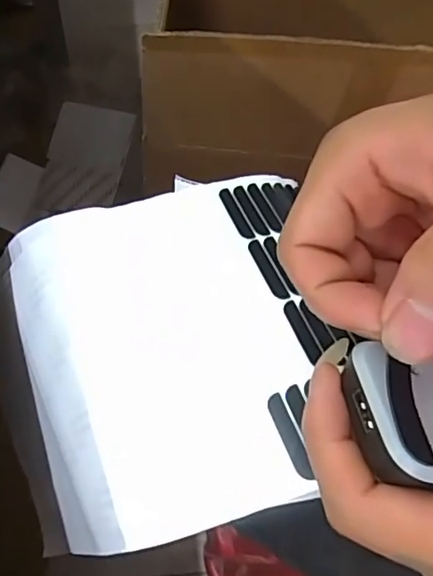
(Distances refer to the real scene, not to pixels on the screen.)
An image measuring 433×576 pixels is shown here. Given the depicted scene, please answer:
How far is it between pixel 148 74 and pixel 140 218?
1.104 ft

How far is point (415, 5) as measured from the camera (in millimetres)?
856

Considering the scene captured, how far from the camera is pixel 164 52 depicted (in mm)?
533

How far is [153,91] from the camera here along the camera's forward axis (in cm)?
59.0

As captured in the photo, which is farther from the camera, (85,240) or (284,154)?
(284,154)

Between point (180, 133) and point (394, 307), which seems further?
point (180, 133)

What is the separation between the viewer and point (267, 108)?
2.004 ft

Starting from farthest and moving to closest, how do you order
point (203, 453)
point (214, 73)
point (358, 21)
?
point (358, 21) > point (214, 73) > point (203, 453)

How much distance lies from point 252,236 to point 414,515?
0.550 feet

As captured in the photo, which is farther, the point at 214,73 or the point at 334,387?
the point at 214,73

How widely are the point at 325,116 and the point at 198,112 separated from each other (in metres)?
0.146

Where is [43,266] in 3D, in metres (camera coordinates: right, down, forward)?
(-0.100, -0.013, 0.291)

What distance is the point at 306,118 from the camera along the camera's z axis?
62.5cm

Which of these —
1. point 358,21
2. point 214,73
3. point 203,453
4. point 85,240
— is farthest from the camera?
point 358,21

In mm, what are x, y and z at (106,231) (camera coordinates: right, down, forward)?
(-64, -33, 294)

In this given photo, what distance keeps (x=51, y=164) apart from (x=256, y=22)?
0.501 metres

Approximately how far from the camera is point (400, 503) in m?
0.158

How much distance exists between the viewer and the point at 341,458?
16.5cm

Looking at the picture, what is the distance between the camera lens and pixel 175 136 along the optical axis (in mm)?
654

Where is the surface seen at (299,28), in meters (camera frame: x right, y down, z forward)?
(0.138, -0.446, 0.891)

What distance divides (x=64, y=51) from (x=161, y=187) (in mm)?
583

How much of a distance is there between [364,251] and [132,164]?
90.8 cm

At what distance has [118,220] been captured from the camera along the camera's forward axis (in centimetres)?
29.5
